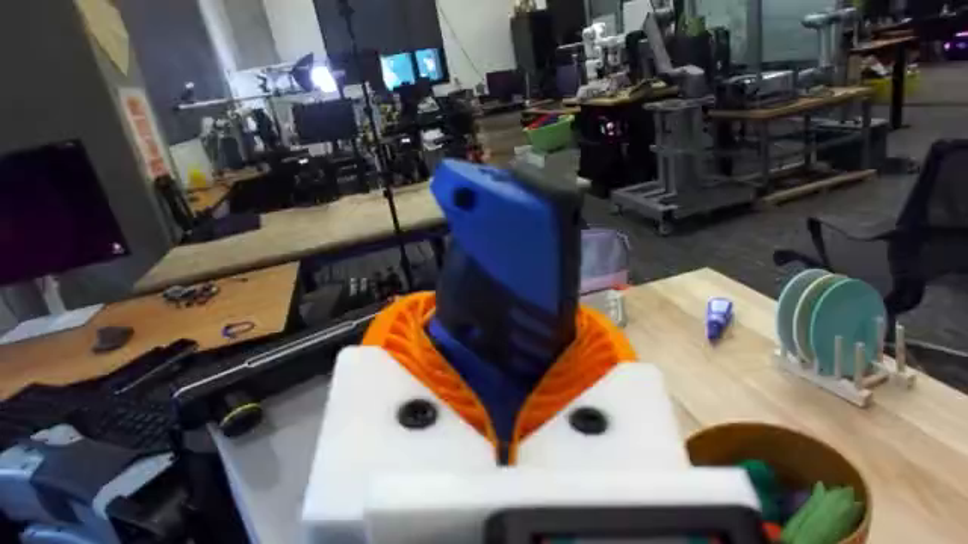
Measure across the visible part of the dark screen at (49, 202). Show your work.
True size ~ 36.6 cm
Edges: (36, 148), (65, 270)
Size in the image = sqrt((65 - 36)**2 + (270 - 148)**2) = 125 px
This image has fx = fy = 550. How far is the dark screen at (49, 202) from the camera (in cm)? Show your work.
Distance = focal length * true size / size in the image = 550 * 36.6 / 125 = 161.0 cm
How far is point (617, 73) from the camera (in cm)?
476.1
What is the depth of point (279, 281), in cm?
178.9
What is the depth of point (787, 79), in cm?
383.2
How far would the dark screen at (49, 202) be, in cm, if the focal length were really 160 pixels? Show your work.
Distance = focal length * true size / size in the image = 160 * 36.6 / 125 = 46.8 cm
